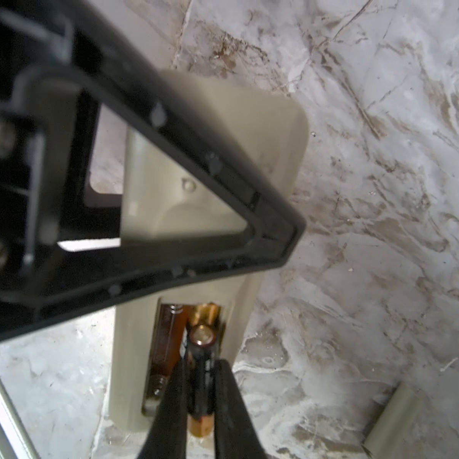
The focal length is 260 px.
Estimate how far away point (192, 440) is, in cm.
19.3
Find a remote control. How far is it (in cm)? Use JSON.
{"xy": [261, 131], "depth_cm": 6.3}
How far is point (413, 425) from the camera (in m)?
0.21
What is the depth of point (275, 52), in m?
0.20
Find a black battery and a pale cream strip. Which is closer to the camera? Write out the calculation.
Black battery: at (202, 358), depth ≈ 8.2 cm
Pale cream strip: at (396, 413), depth ≈ 19.9 cm
Comparison: 8.2 < 19.9
Closer to the camera: black battery
